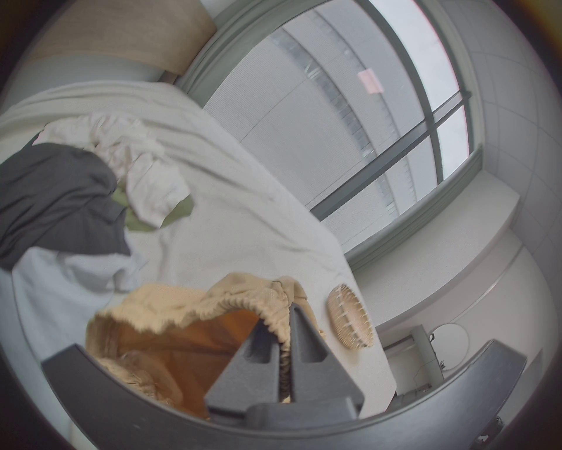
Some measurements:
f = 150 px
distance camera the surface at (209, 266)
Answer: I'd estimate 264mm.
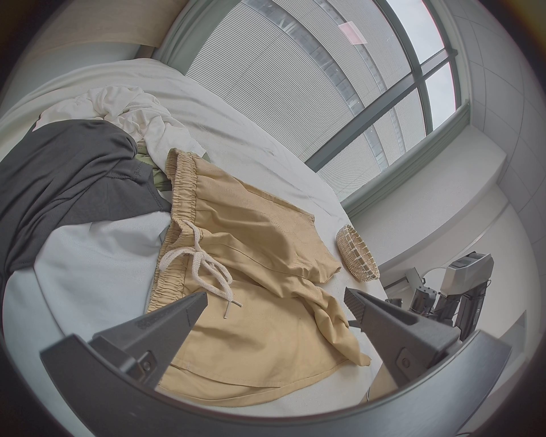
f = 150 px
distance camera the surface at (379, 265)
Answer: I'd estimate 1536mm.
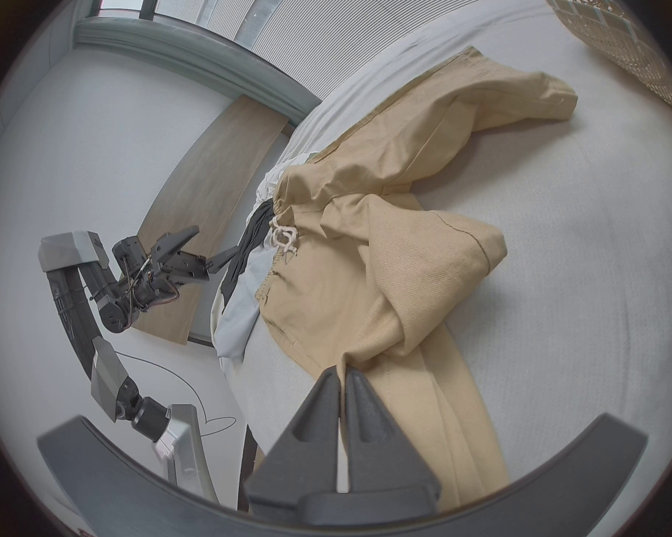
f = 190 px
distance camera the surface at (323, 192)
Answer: I'd estimate 195mm.
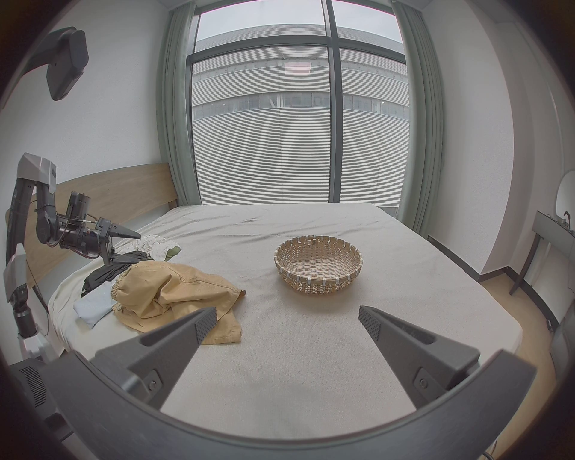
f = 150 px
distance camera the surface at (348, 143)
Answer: I'd estimate 1201mm.
